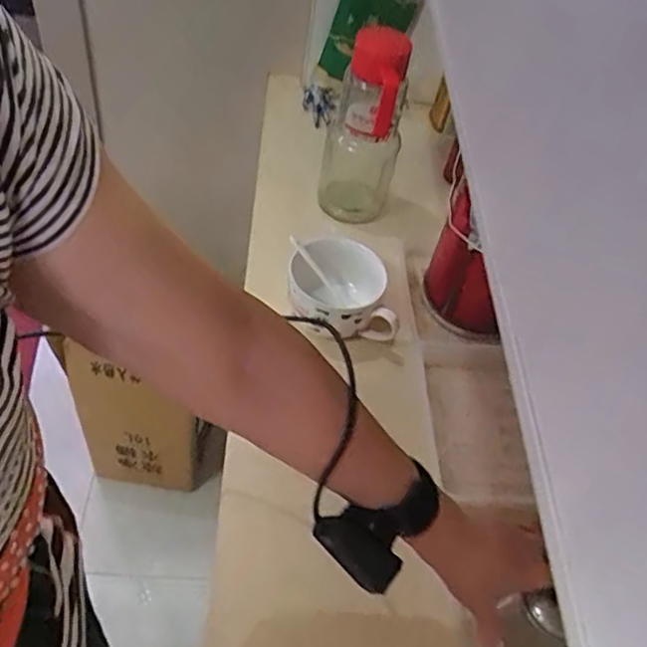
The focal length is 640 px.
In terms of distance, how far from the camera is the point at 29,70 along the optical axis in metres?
0.247

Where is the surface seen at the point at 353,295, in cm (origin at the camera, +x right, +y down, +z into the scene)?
(4.1, -3.9, 87.0)

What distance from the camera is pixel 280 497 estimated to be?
2.256 feet

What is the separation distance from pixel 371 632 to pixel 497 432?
290 mm

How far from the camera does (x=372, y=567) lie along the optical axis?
48.4 cm

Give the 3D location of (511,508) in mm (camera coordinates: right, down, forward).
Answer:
(211, 208, 720)

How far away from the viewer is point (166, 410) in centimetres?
127.3

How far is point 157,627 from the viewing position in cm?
127.8

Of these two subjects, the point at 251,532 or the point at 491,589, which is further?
the point at 251,532

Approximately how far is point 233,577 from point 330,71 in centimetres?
83.1

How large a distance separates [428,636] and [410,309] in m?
0.415

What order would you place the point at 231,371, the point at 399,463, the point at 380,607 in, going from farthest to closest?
1. the point at 380,607
2. the point at 399,463
3. the point at 231,371

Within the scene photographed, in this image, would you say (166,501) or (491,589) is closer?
(491,589)

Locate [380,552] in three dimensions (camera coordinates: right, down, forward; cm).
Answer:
(4.4, 17.7, 49.2)

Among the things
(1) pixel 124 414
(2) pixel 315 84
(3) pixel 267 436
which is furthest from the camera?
(1) pixel 124 414

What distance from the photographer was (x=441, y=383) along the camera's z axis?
82.2 centimetres

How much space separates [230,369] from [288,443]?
0.279 feet

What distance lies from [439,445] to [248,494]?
9.91 inches

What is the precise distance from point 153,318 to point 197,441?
107.5 cm

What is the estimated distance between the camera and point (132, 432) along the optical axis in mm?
1286

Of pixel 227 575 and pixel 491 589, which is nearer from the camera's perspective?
pixel 491 589

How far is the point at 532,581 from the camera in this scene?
542mm

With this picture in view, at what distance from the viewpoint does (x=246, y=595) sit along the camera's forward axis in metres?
0.617
